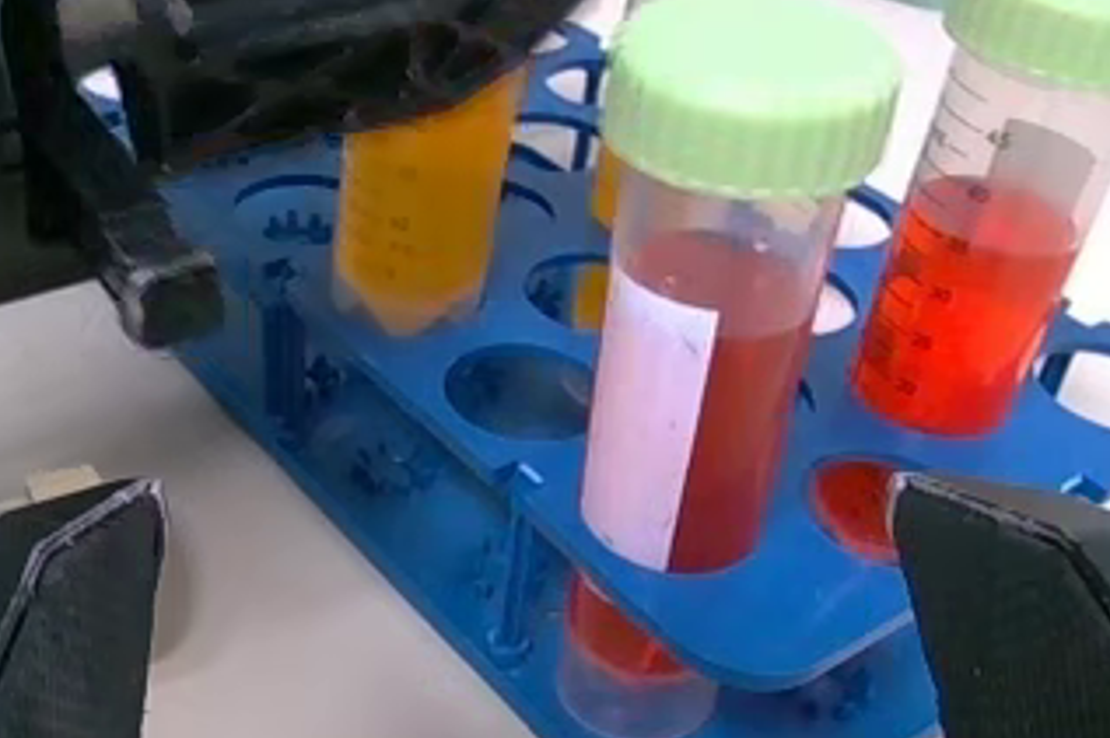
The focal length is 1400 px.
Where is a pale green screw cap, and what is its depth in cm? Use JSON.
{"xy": [747, 89], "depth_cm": 15.1}
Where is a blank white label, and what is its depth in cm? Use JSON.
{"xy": [653, 369], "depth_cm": 17.4}
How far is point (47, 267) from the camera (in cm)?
18.4
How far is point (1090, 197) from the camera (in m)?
0.200
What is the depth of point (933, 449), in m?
0.218
